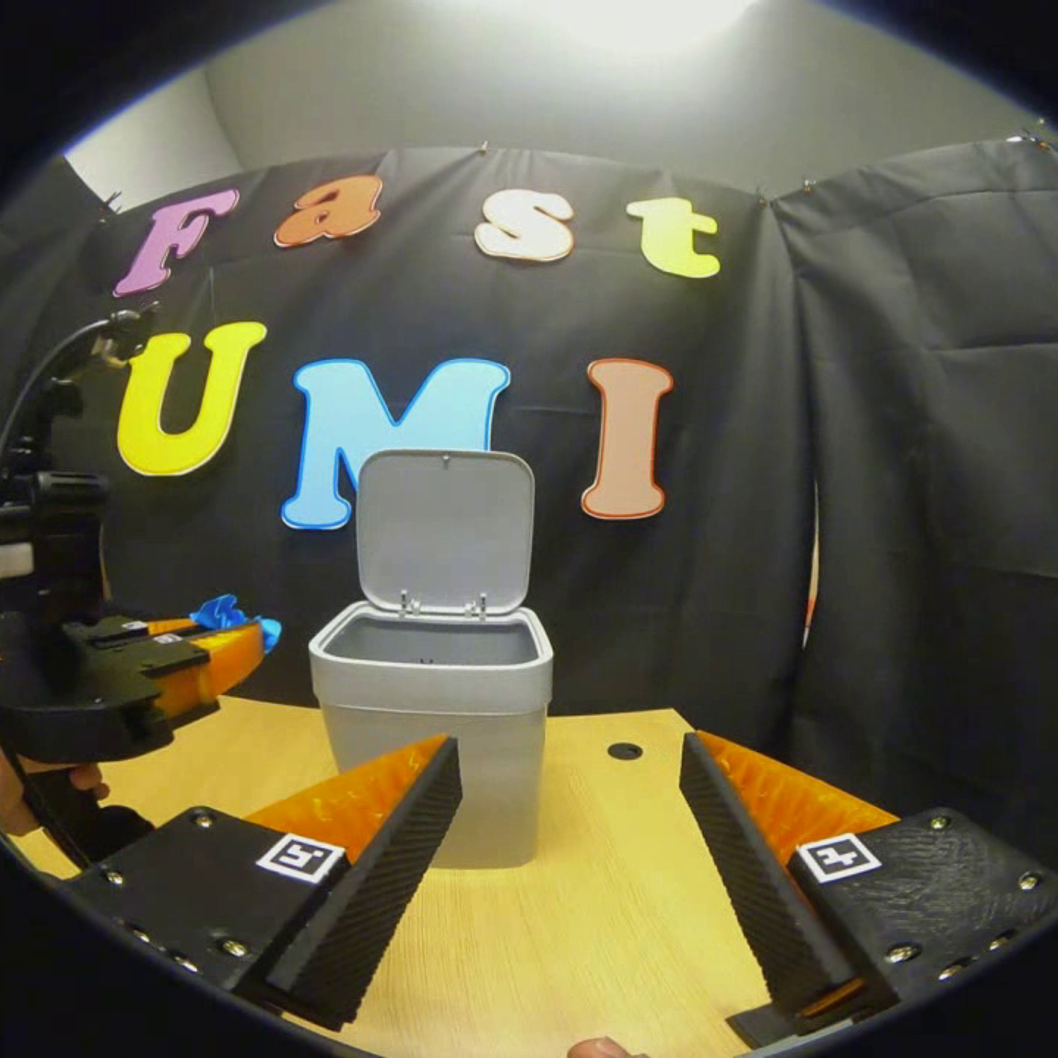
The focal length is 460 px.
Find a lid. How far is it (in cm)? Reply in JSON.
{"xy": [447, 501], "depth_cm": 46.5}
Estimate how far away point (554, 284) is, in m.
0.688
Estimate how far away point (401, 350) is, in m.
0.637
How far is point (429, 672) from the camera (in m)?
0.303
